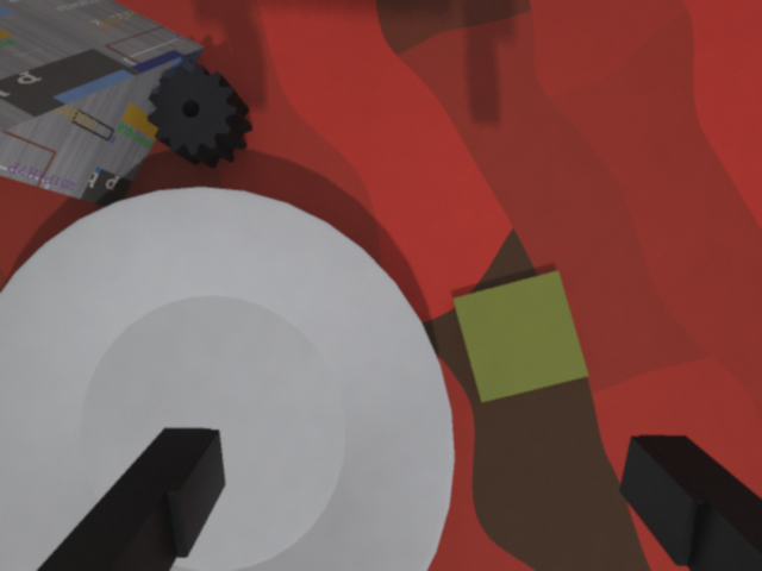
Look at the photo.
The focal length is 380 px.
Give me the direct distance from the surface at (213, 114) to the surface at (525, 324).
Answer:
7.0 inches
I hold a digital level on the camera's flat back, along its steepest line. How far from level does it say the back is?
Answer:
4°
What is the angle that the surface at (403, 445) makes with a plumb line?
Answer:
72°
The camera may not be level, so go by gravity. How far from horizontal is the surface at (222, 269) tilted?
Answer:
19°
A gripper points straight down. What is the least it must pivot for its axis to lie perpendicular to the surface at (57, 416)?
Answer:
19°
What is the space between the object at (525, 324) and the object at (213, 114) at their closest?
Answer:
5.1 inches
